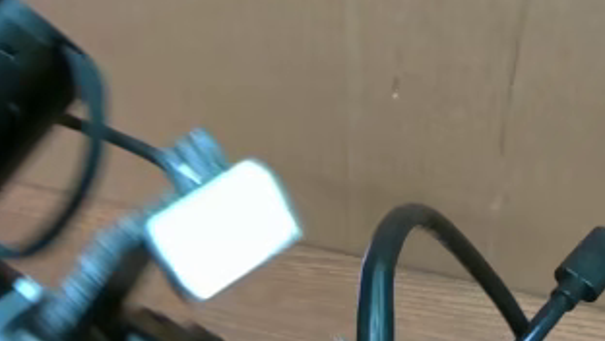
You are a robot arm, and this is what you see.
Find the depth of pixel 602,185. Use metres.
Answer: 0.523 m
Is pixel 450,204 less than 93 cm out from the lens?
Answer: yes
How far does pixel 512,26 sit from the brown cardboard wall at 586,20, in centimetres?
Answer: 5.5 cm
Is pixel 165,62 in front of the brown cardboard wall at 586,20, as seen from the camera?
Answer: no
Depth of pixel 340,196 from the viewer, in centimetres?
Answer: 65.6 cm
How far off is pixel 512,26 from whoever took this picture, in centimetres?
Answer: 46.6 cm
